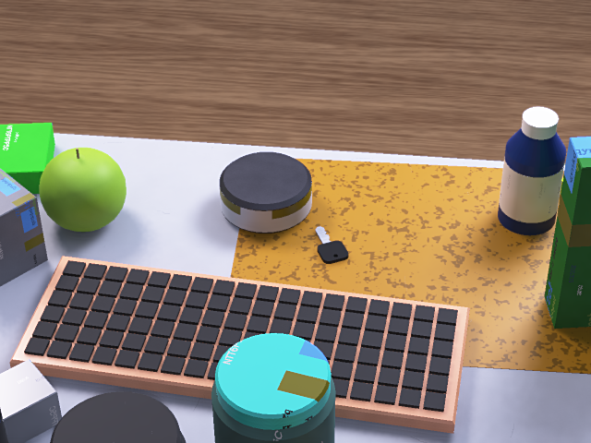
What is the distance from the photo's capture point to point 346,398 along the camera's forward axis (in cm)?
100.7

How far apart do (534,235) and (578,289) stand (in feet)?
0.42

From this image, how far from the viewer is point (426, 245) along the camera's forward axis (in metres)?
1.16

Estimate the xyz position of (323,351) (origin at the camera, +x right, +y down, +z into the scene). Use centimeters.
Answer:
(2.3, 10.4, 104.1)

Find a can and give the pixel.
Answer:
(265,192)

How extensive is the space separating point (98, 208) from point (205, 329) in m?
0.16

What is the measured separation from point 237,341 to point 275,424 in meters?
0.21

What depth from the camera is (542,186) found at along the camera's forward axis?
3.727 ft

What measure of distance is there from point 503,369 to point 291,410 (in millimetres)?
266

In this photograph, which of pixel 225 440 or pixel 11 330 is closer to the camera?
pixel 225 440

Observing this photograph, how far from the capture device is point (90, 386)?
1038 millimetres

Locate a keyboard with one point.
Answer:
(213, 313)

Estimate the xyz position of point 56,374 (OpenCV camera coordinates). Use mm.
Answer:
(-192, 123, 1040)

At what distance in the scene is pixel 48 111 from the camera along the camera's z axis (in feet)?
8.79

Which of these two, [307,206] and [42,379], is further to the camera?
[307,206]

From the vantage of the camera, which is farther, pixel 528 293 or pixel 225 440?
pixel 528 293

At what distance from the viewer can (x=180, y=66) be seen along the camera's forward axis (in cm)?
279.9

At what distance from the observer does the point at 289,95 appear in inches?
106.84

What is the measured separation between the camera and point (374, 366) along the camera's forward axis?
102.8cm
